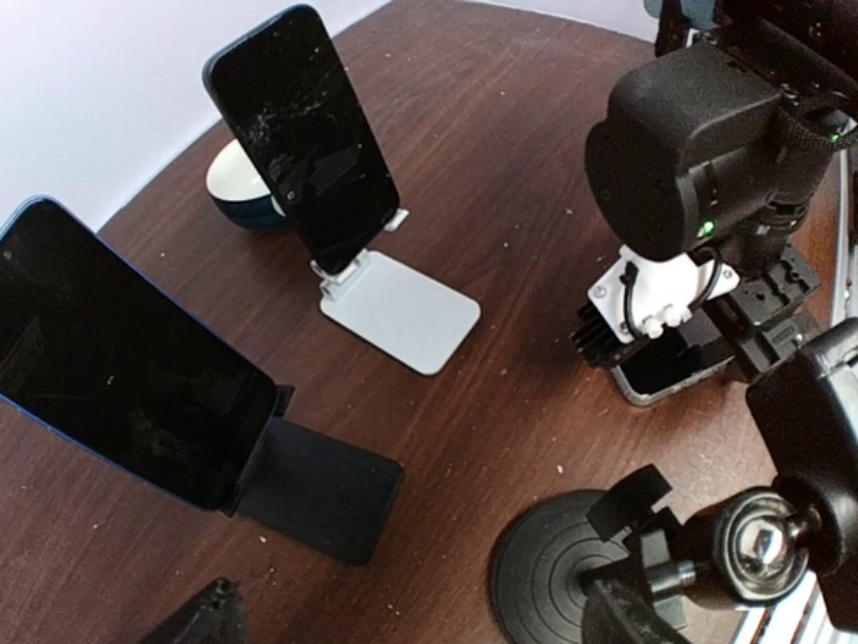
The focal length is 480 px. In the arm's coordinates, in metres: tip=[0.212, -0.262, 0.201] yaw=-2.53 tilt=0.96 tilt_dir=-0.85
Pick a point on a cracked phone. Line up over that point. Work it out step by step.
Cracked phone: pixel (280, 90)
Where the gripper would land: (466, 612)
Offset right in the image ≈ -0.064 m
Offset up in the image ≈ 0.212 m
Image right, in the arm's axes = (cos(yaw), sin(yaw)) = (cos(-2.53), sin(-2.53)) = (-0.819, -0.574)
Image up, in the arm's axes = (-sin(yaw), cos(yaw)) = (0.574, -0.819)
Move = offset right * image right + offset up * image up = -0.064 * (-0.819, -0.574) + 0.212 * (0.574, -0.819) = (0.174, -0.137) m
Goal = tip + move = (0.212, -0.262) + (0.174, -0.137) = (0.386, -0.399) m
Distance to move = sqrt(0.174^2 + (-0.137)^2) = 0.221 m
Lined up before moving (within 0.02 m)? 0.221 >= 0.02, so no
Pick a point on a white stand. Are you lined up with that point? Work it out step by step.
White stand: pixel (392, 306)
Where the gripper would land: (466, 612)
Offset right in the image ≈ -0.045 m
Offset up in the image ≈ 0.210 m
Image right, in the arm's axes = (cos(yaw), sin(yaw)) = (cos(-2.53), sin(-2.53)) = (-0.819, -0.574)
Image up, in the arm's axes = (-sin(yaw), cos(yaw)) = (0.574, -0.819)
Move = offset right * image right + offset up * image up = -0.045 * (-0.819, -0.574) + 0.210 * (0.574, -0.819) = (0.157, -0.146) m
Goal = tip + move = (0.212, -0.262) + (0.157, -0.146) = (0.369, -0.408) m
Distance to move = sqrt(0.157^2 + (-0.146)^2) = 0.214 m
Lined up (within 0.02 m)? 0.214 >= 0.02, so no
